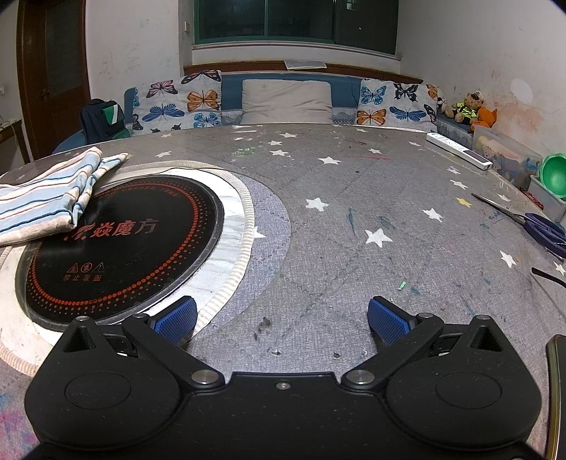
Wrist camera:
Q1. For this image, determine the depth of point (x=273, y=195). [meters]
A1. Around 0.265 m.

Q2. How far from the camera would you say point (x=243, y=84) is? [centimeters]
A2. Around 154.3 cm.

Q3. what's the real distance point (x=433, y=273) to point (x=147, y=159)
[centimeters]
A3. Around 39.3 cm.

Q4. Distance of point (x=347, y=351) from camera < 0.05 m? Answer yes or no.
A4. No.

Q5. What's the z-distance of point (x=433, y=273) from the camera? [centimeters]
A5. Around 18.0 cm.

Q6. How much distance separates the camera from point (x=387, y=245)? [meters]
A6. Around 0.207 m.

